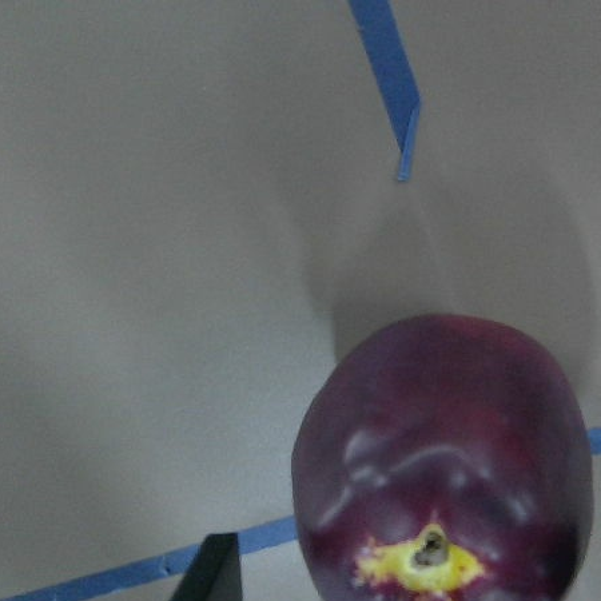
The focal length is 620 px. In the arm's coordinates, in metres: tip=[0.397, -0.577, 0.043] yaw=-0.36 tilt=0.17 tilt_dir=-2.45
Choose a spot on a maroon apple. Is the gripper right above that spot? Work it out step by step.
Maroon apple: at (444, 488)
Spot straight below the gripper: (425, 544)
Offset right in the image ≈ 0.005 m
Offset up in the image ≈ 0.033 m
Image right, in the arm's axes = (cos(yaw), sin(yaw)) = (cos(-0.36), sin(-0.36)) = (0.936, -0.352)
Image up, in the arm's axes = (-sin(yaw), cos(yaw)) = (0.352, 0.936)
Move = offset right * image right + offset up * image up = 0.005 * (0.936, -0.352) + 0.033 * (0.352, 0.936) = (0.016, 0.029) m
Goal = tip + move = (0.397, -0.577) + (0.016, 0.029) = (0.413, -0.548) m
Distance to move = sqrt(0.016^2 + 0.029^2) = 0.033 m
Lined up (within 0.02 m)? 0.033 >= 0.02, so no
